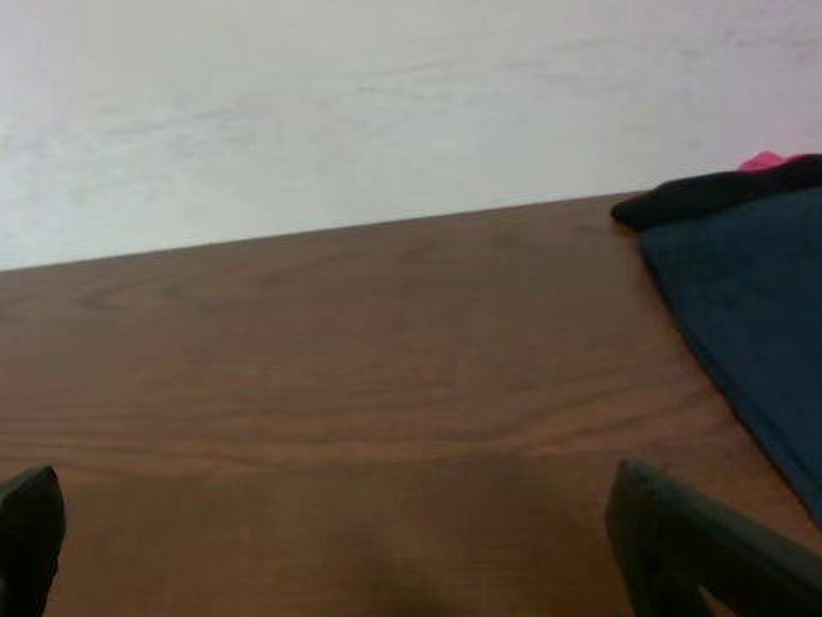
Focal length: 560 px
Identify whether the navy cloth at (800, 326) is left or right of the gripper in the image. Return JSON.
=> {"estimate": "right"}
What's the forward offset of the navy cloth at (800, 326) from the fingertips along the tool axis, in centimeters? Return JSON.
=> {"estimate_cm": 22.7}
